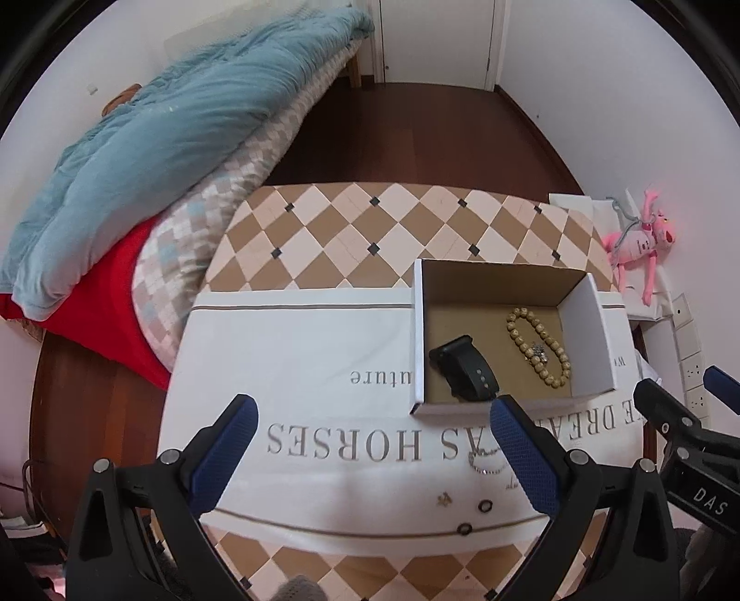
Relative to the camera, is the point at <167, 436> nearer than the point at <413, 148>?
1: No
2: Yes
2
Please tell me the depth of the point at <337, 317> as seen from the camera.
1: 47.5 cm
2: 29.2 cm
3: 77.2 cm
4: 125.4 cm
2
Compute the depth of the point at <206, 190> in camera coordinates.
1: 38.6 cm
2: 22.8 cm
1
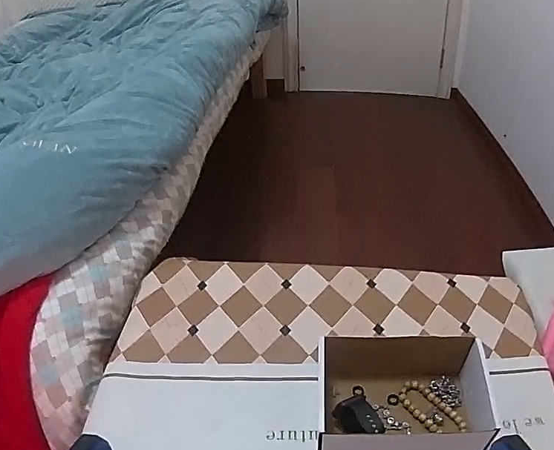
Relative to the camera, is the point at <105, 4> nearer than the point at <278, 92>?
1: Yes
2: No
1
Please tell me the depth of the point at <278, 408> as seen from the camera.
1: 177.9 cm
2: 92.7 cm
3: 48.3 cm
3
Compute the depth of the point at <428, 46> in camera coordinates.
1: 118.3 cm
2: 60.9 cm
3: 229.9 cm
3
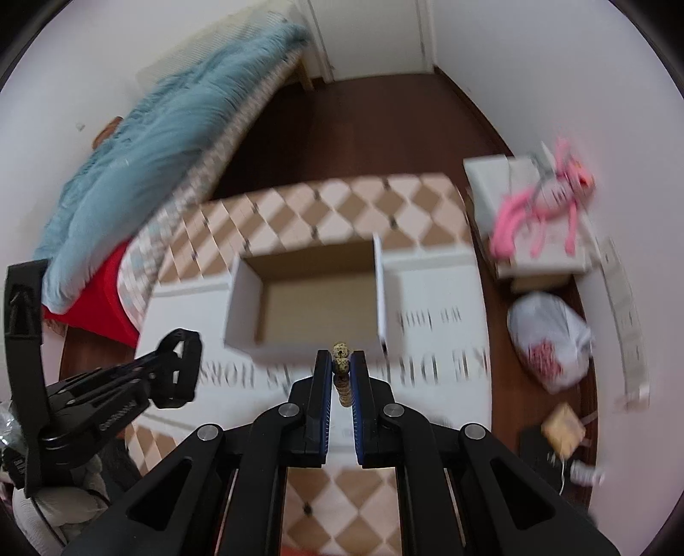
Relative to the camera, is the point at <209, 326> nearer than the point at <176, 278>?
1: No
2: Yes
2
Please tell me the depth of the point at <283, 80> as seen from the camera.
1: 435.0 cm
2: 111.7 cm
3: 220.4 cm
2
Compute the depth of the point at <191, 249> in camera coordinates.
1: 74.1 cm
2: 28.1 cm
3: 45.7 cm
3
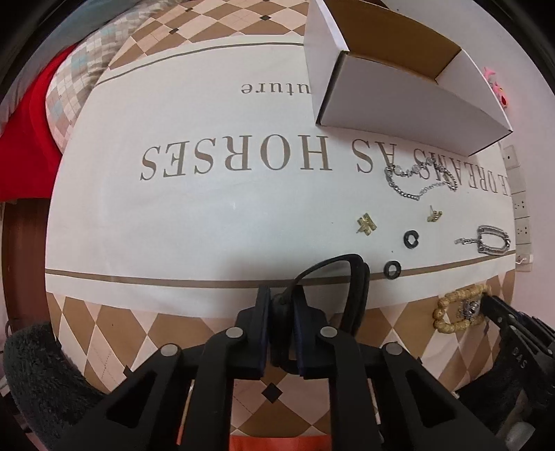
Relative to the camera, is the point at <213, 271> nearer than the point at <251, 354>?
1: Yes
2: No
2
Please tell me the depth of the point at <359, 225> as seen from the camera.
1: 21.0 cm
2: 13.7 cm
3: 49.0 cm
4: 32.1 cm
2
Compute the depth of the point at <385, 195> in camera coordinates.
1: 14.0 cm
2: 7.1 cm
3: 9.9 cm
1
